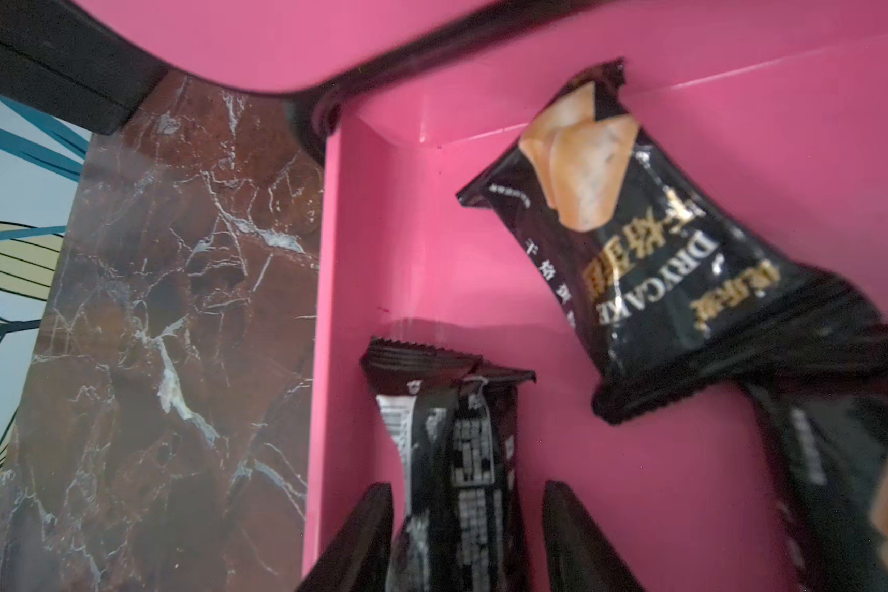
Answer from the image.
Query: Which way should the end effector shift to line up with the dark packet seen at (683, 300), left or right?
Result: right
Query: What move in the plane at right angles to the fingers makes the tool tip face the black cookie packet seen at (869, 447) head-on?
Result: right: 7.3 centimeters; up: 3.7 centimeters
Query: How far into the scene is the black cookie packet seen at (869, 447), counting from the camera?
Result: 6.3 centimeters
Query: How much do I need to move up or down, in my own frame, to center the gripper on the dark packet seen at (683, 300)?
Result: up: 5.6 centimeters
